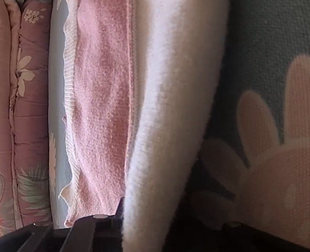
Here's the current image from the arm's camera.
Operator: What's the straight distance from the rolled pink floral quilt at x=15, y=99 over to the point at x=248, y=10?
A) 45.7 cm
B) 24.4 cm
C) 85.7 cm
D) 160.7 cm
Robot: C
Operator: Please report the distance between the lens and the rolled pink floral quilt at x=15, y=99.
A) 43.1 cm
B) 78.7 cm
Robot: B
Operator: Determine whether the point at x=30, y=26 or the point at x=257, y=57 is closer to the camera.
A) the point at x=257, y=57
B) the point at x=30, y=26
Robot: A
Operator: How far into the scene is the point at x=17, y=200, counting from the camera?
A) 78.0 cm
B) 36.6 cm
Robot: A
Operator: Estimate how far from the lens the point at x=5, y=26 is.
A) 110.3 cm
B) 76.2 cm
Robot: B
Operator: In terms of distance from the camera, does the point at x=26, y=147 exceed the point at x=248, y=10?
A) Yes
B) No
Robot: A
Operator: The point at x=17, y=200 to the point at x=301, y=33, how far?
A) 19.2 cm
B) 8.8 cm
C) 41.9 cm
D) 91.1 cm
Robot: D
Operator: What's the length of the vector from the point at x=257, y=57 to the point at x=5, y=26?
A) 92.3 cm
B) 51.2 cm
C) 166.3 cm
Robot: A
